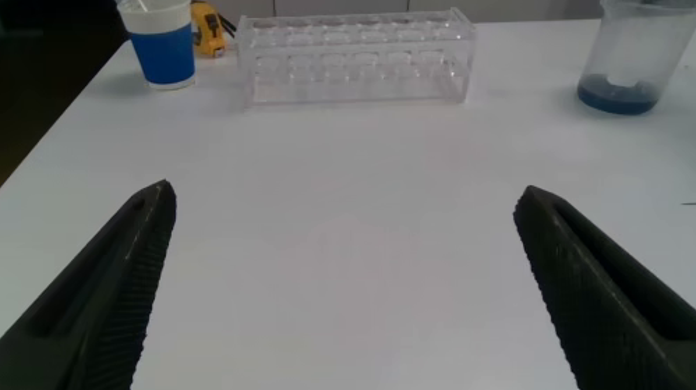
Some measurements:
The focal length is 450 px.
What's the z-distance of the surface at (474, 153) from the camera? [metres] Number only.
0.418
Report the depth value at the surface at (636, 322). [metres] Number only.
0.077
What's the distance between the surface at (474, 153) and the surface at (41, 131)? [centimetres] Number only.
210.0
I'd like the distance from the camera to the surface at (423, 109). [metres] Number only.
0.481
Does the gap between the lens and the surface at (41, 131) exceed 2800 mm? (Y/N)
N.
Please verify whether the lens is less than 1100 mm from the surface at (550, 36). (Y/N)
Y.
